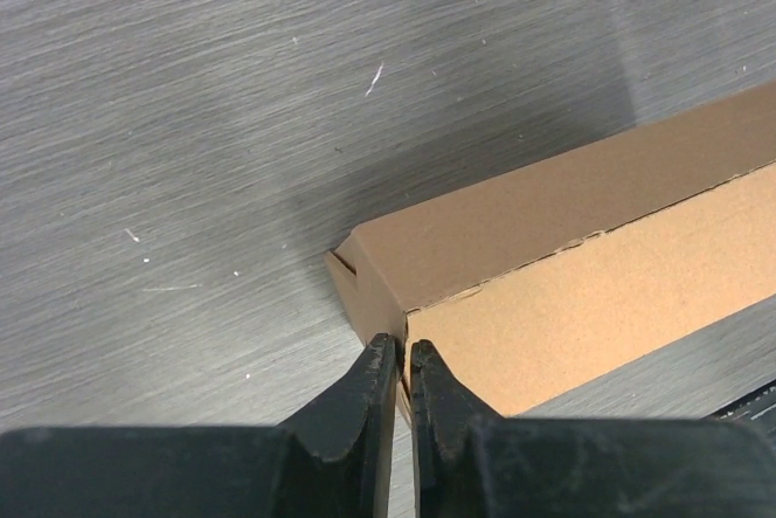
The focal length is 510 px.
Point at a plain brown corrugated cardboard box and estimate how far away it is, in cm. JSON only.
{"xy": [559, 268], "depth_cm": 19.0}
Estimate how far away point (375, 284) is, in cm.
18.1
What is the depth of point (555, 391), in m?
0.204
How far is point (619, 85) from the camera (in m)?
0.385
